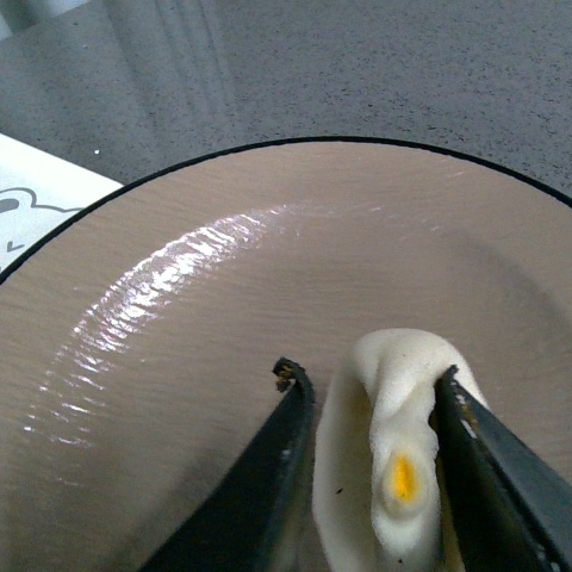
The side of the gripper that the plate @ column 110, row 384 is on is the left.
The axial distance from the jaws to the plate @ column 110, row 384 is 0.042 m.
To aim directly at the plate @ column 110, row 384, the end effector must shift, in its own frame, down.
